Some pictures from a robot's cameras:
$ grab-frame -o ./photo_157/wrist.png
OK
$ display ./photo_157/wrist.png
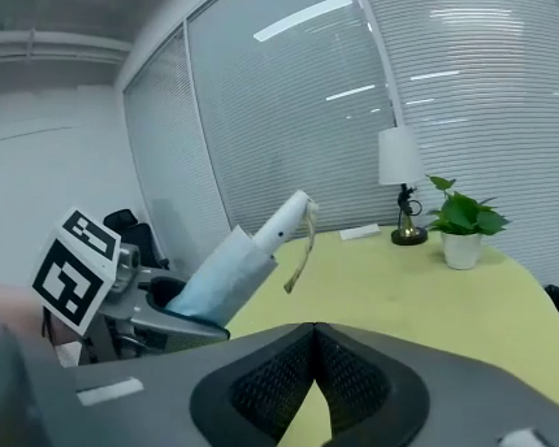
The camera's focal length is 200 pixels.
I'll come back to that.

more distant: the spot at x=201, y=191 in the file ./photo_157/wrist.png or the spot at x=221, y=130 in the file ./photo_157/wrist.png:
spot at x=201, y=191 in the file ./photo_157/wrist.png
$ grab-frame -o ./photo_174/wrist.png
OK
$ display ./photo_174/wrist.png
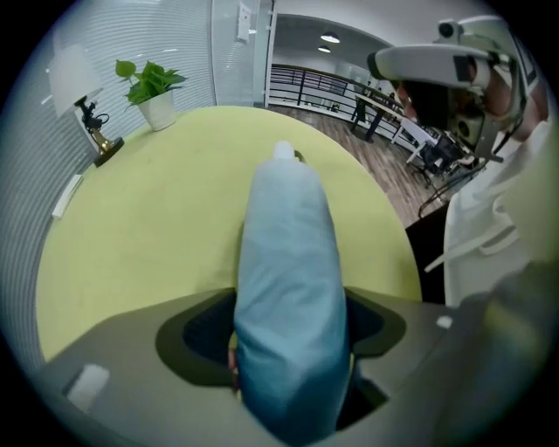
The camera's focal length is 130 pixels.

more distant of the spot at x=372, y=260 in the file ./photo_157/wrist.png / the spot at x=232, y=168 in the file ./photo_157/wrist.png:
spot at x=232, y=168 in the file ./photo_157/wrist.png
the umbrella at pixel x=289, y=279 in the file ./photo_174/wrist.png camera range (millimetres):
72
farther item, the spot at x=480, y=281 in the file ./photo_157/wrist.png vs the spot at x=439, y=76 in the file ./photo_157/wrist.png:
spot at x=439, y=76 in the file ./photo_157/wrist.png
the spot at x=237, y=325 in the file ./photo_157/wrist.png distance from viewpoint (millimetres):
442
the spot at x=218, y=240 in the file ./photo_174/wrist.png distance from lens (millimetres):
123
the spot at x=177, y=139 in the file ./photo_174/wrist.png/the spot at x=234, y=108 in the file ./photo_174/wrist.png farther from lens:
spot at x=234, y=108 in the file ./photo_174/wrist.png
